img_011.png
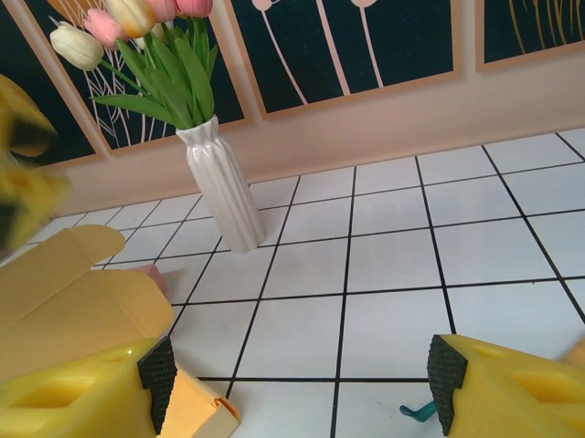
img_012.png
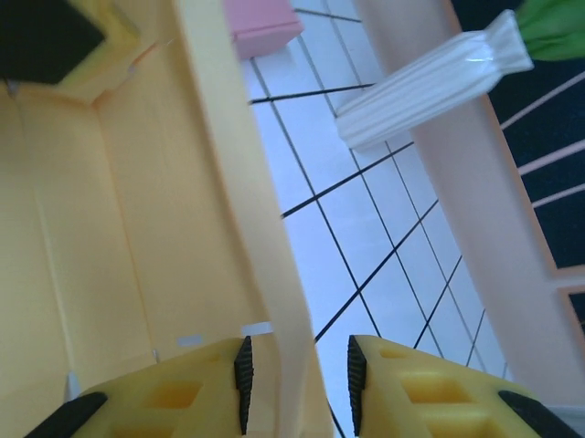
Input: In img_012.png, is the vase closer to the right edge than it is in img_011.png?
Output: yes
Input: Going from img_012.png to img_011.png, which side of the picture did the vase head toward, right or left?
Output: left
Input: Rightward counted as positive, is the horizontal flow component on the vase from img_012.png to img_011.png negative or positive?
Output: negative
